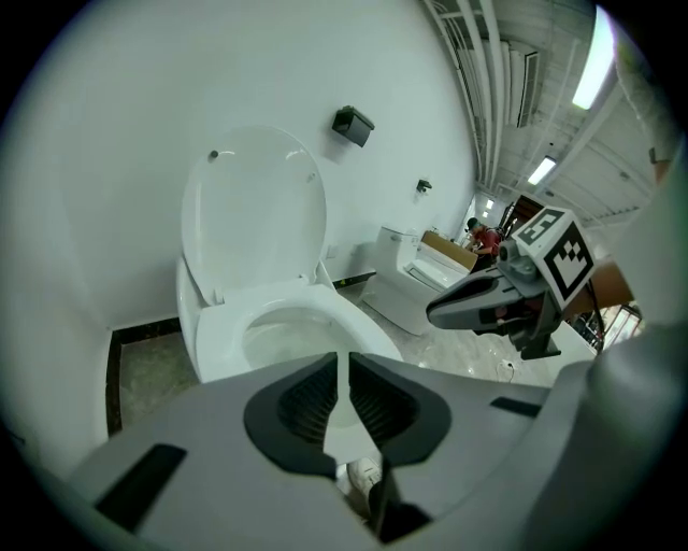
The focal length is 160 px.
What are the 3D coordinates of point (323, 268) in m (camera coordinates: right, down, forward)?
(-0.058, -0.018, 0.530)

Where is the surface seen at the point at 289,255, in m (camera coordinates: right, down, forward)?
(-0.146, -0.053, 0.453)

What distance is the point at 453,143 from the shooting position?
138.1cm

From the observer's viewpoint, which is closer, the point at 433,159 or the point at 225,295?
the point at 225,295

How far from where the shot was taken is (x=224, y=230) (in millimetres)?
307

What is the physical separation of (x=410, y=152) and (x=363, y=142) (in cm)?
65.2

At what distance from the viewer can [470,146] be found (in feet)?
5.841

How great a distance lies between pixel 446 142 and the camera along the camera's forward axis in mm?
1285

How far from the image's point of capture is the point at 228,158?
0.258 metres

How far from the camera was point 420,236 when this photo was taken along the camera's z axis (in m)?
2.062

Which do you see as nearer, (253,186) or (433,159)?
(253,186)

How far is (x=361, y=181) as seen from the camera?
90.8cm

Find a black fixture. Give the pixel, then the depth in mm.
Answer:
(350, 126), 562 mm

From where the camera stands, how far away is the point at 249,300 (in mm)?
347

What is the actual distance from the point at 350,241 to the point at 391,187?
0.534 m

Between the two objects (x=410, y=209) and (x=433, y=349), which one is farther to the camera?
(x=410, y=209)

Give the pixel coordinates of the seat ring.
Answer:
(220, 329)

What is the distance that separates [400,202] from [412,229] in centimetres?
40.5

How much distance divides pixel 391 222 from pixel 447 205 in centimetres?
164.6
